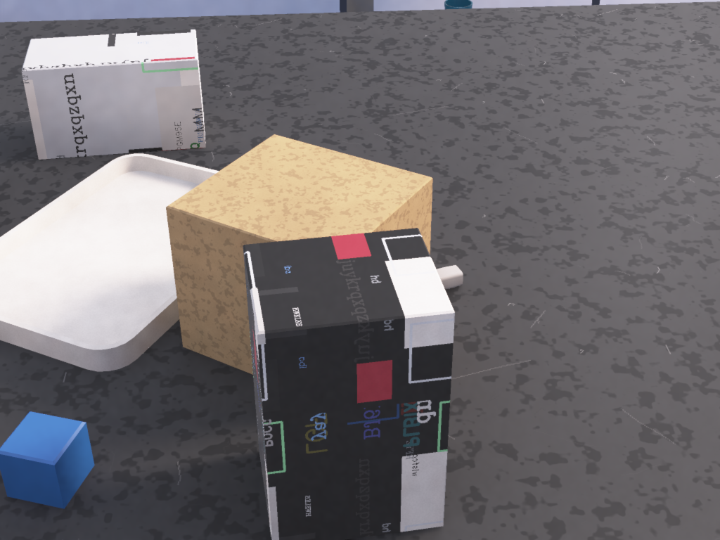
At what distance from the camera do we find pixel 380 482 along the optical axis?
0.456 metres

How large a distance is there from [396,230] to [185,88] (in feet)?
1.161

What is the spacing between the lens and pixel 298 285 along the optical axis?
42.7 centimetres

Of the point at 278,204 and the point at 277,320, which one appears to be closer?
the point at 277,320

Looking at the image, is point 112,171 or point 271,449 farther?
point 112,171

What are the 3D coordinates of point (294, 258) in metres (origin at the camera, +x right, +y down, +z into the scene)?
(-0.028, -0.005, 0.444)

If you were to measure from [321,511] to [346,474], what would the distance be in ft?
0.076

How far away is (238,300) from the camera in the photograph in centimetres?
54.5

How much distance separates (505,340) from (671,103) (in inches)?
14.08

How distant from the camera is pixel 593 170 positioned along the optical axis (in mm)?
761

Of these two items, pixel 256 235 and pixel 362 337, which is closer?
pixel 362 337

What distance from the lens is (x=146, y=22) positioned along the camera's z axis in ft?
3.336

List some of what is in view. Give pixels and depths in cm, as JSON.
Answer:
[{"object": "cube", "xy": [46, 459], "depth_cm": 47.4}]

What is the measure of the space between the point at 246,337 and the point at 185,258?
0.172 feet

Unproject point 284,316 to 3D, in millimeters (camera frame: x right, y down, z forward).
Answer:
(-29, 18, 409)

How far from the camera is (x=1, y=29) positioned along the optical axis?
1.002 m

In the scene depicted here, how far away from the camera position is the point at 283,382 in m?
0.416

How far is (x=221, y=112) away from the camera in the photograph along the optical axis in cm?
84.7
